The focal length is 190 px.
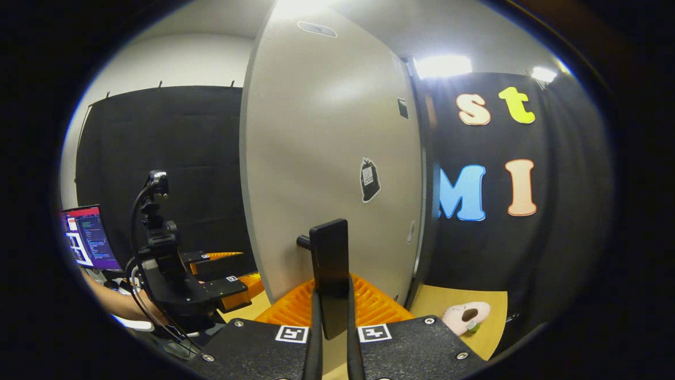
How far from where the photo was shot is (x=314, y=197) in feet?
0.447

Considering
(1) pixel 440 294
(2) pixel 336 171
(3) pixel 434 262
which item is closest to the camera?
(2) pixel 336 171

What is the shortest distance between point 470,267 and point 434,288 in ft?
0.759

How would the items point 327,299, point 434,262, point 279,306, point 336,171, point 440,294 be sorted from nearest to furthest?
point 279,306 → point 327,299 → point 336,171 → point 440,294 → point 434,262

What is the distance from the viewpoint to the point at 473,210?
28.21 inches

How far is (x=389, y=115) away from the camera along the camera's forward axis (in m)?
0.237

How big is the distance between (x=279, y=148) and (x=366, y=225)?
13.1 centimetres

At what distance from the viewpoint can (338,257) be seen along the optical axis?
11.5cm

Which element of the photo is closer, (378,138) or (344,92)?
(344,92)

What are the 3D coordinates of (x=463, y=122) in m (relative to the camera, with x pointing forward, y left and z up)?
(0.777, -0.696, 0.421)

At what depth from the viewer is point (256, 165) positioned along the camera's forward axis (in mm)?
99

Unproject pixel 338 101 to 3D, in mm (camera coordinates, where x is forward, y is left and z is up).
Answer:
(155, -1, 94)

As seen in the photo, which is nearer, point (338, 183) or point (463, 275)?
point (338, 183)

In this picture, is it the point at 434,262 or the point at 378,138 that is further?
the point at 434,262

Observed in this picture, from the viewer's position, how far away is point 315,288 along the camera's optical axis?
107 mm

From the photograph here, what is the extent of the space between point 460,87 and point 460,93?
6.6 centimetres

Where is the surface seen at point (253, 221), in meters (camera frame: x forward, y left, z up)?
(0.098, 0.049, -0.021)

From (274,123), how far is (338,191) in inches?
3.23

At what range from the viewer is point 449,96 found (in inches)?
32.47

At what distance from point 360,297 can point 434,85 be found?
50.92 inches

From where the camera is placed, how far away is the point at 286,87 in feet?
0.366

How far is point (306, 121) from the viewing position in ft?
0.419

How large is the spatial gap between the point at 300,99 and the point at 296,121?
22mm
